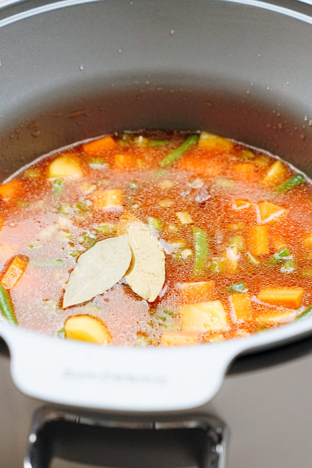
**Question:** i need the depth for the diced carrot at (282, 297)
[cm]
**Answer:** 44.4 cm

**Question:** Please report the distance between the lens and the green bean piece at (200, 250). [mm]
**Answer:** 471 mm

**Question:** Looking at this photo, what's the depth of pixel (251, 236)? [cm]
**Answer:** 48.1 cm

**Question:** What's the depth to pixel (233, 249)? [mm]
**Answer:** 473 mm

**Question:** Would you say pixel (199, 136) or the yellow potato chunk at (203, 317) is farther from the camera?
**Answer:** pixel (199, 136)

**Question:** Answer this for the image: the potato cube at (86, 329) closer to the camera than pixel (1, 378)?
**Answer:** no

